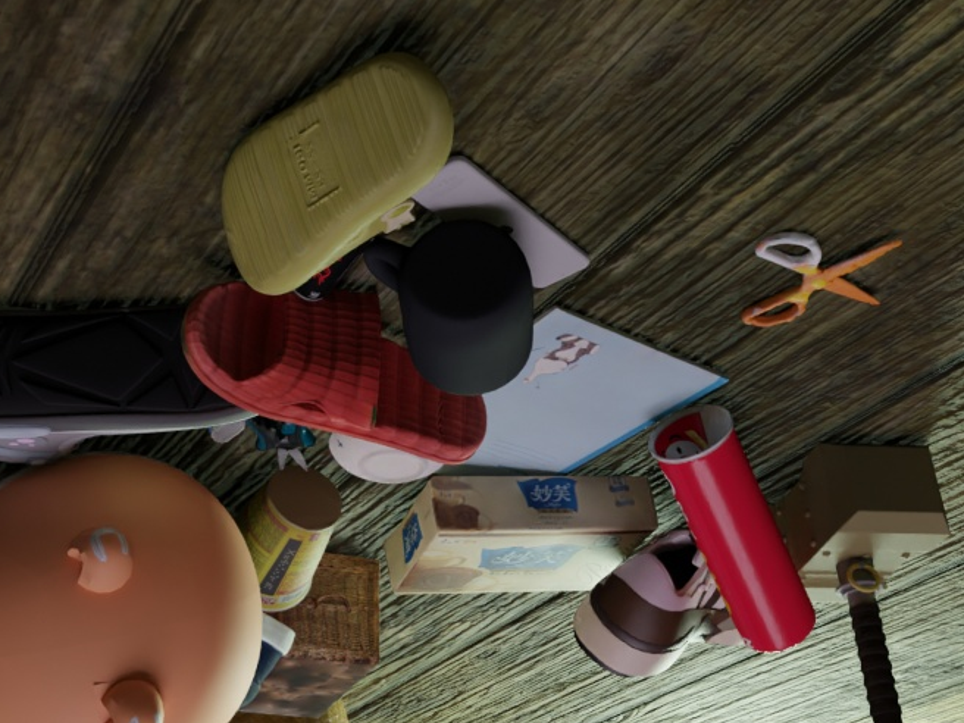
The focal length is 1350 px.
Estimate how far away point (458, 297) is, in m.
0.83
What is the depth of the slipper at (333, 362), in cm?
91.9
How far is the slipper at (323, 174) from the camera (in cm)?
77.3
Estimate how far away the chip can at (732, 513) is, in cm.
112.0
